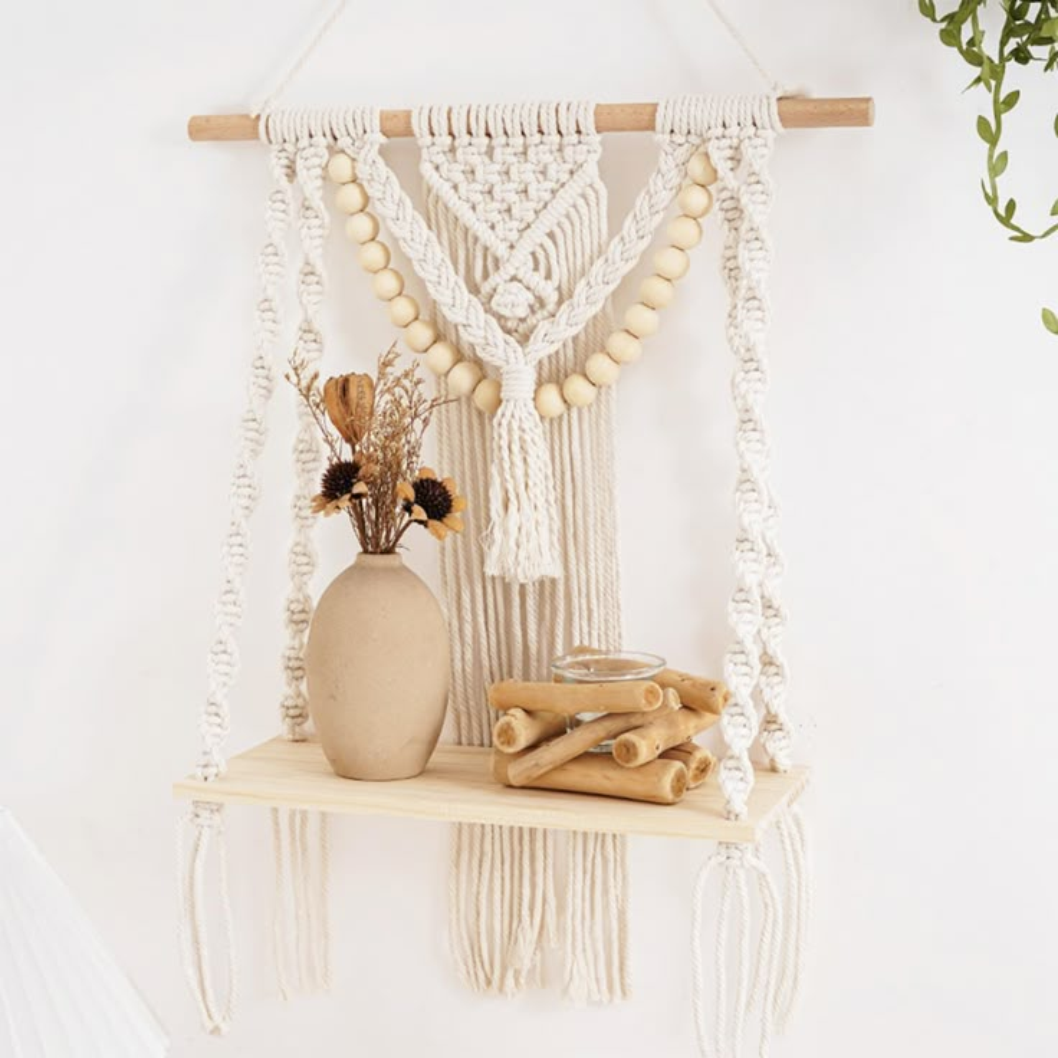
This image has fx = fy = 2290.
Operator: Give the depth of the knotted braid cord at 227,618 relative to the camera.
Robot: 1483 mm
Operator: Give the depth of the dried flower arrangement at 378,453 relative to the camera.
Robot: 1429 mm
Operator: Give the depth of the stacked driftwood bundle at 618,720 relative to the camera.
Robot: 1402 mm
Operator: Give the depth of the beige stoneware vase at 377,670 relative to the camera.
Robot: 1422 mm
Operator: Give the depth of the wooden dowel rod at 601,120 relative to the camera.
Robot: 1454 mm
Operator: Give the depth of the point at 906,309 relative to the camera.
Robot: 1470 mm
